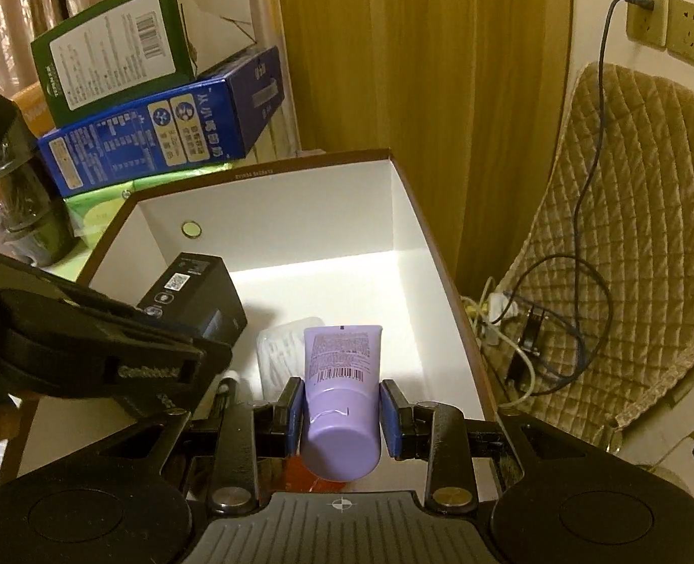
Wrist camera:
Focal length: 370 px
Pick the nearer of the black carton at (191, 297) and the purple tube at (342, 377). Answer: the purple tube
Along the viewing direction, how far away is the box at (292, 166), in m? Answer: roughly 0.311 m
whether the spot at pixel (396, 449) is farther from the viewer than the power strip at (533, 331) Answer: no
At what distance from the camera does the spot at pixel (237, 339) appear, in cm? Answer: roughly 31.6 cm
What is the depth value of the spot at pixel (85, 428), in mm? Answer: roughly 196 mm
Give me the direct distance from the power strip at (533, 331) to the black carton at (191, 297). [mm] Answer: roughly 562 mm
